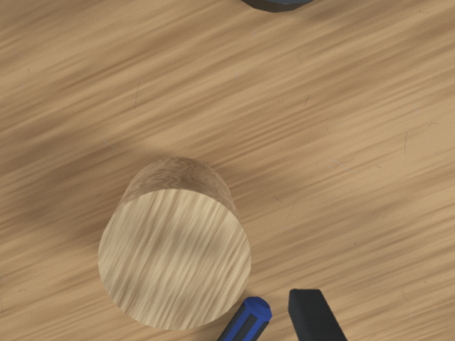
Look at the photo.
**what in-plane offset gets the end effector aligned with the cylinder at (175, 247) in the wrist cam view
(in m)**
right by 0.012 / up by 0.005

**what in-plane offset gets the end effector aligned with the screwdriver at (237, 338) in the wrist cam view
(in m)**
right by 0.039 / down by 0.060

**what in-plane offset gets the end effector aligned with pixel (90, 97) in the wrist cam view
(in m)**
left by 0.028 / up by 0.050

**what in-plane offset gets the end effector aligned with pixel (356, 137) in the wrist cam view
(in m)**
right by 0.091 / up by 0.032

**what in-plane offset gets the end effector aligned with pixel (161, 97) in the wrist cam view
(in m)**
right by 0.003 / up by 0.050

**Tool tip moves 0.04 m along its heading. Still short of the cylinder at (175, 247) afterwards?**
no

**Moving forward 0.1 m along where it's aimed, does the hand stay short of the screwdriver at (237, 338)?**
no

